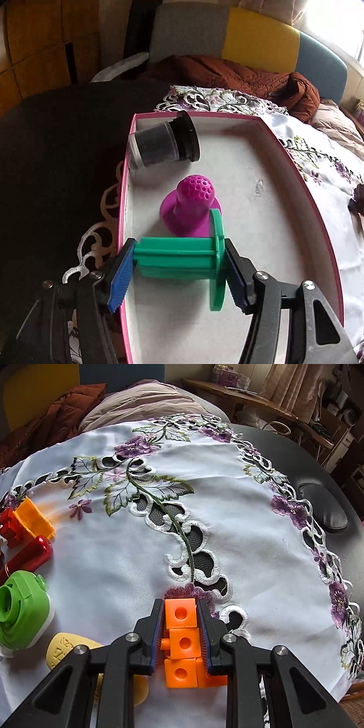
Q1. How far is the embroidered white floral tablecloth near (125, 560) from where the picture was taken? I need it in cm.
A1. 13.4 cm

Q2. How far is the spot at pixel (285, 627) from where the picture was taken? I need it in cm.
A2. 11.7 cm

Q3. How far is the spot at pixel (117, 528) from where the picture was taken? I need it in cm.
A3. 14.8 cm

